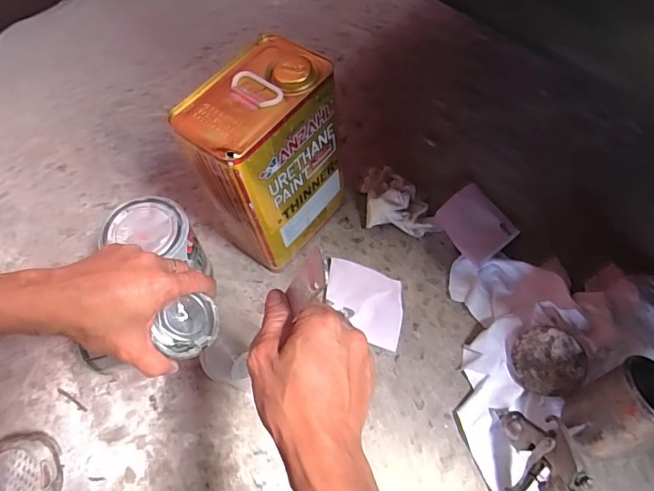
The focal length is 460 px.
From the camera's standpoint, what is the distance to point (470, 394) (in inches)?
21.89

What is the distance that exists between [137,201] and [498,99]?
1.939 feet

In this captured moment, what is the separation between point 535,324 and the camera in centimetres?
54.8

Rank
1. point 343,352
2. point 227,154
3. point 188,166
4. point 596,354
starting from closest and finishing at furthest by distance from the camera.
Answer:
point 343,352
point 227,154
point 596,354
point 188,166

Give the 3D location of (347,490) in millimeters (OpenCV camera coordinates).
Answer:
(11, 133, 247)

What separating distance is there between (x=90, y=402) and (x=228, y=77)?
44.3 cm

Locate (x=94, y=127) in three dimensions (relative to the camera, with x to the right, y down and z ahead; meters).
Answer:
(-0.403, -0.204, 0.791)

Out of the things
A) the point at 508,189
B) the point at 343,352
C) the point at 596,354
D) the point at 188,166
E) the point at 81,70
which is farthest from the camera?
the point at 81,70

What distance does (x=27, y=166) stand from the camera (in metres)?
0.756

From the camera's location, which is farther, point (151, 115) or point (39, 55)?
point (39, 55)

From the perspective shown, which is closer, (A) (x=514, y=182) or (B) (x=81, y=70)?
(A) (x=514, y=182)

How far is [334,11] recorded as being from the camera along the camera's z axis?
0.906 meters

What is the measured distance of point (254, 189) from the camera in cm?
48.7

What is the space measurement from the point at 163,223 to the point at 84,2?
0.718 meters

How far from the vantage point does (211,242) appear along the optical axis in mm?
688

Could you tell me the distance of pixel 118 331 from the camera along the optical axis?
0.369 m

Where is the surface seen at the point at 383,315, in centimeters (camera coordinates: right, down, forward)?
(7.5, 9.2, 60.2)

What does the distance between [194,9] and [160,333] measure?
0.765 m

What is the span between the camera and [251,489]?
1.721ft

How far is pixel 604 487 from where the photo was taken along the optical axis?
20.00 inches

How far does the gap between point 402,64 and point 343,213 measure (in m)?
0.329

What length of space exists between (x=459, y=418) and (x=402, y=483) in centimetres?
9.9

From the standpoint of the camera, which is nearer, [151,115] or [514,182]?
[514,182]
